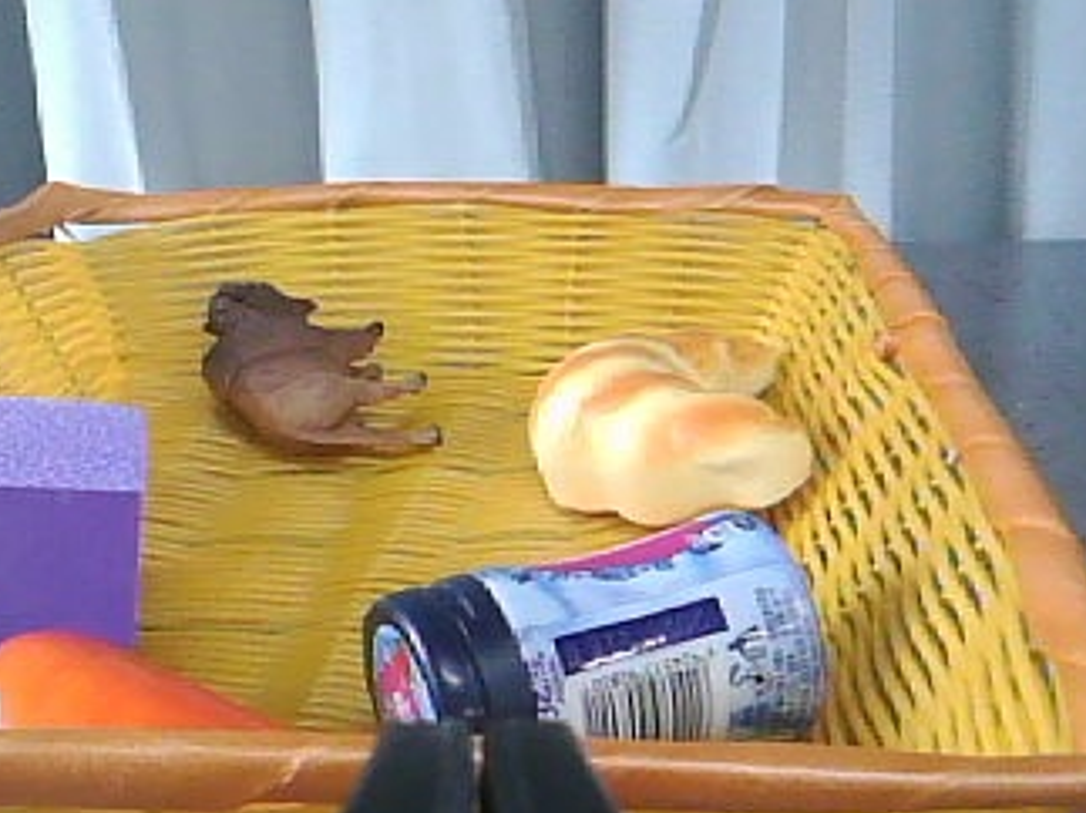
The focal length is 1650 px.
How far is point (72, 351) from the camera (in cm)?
54.5
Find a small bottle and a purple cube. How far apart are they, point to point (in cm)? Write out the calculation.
Small bottle: at (667, 636), depth ~ 30.9 cm
Purple cube: at (1, 502), depth ~ 33.0 cm
Offset in the image plane ~ 13.2 cm
Depth offset = 33.0 - 30.9 = 2.1 cm
Distance = sqrt(offset in the image plane**2 + depth offset**2) = sqrt(13.2**2 + 2.1**2) = 13.4 cm
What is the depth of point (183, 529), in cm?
46.8
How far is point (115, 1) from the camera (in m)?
0.733
